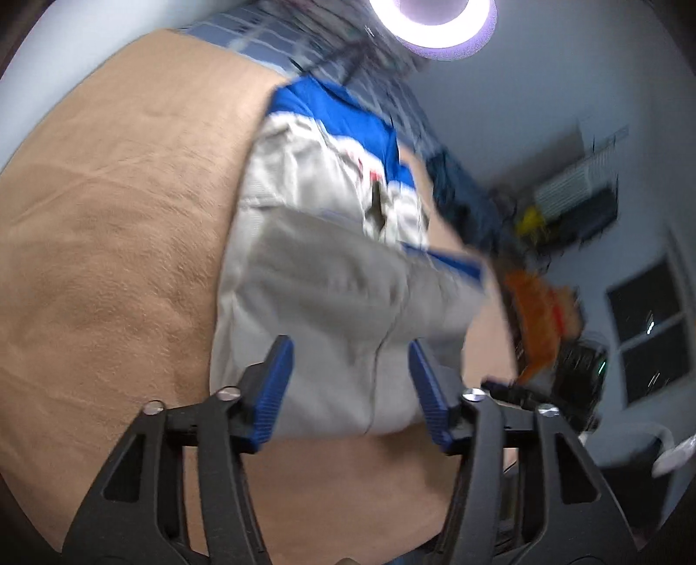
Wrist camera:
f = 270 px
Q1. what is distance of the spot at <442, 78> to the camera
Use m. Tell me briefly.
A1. The z-distance from the camera to the spot at <442, 78> is 1.304 m.

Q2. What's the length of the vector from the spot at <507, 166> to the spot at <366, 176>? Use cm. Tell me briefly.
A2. The real-world distance between the spot at <507, 166> and the spot at <366, 176> is approximately 237.7 cm.

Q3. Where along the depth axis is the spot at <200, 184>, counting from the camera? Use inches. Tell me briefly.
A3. The camera is separated from the spot at <200, 184> by 8.1 in.

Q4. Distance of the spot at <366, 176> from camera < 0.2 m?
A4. No.

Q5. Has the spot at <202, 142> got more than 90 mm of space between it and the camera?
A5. Yes.

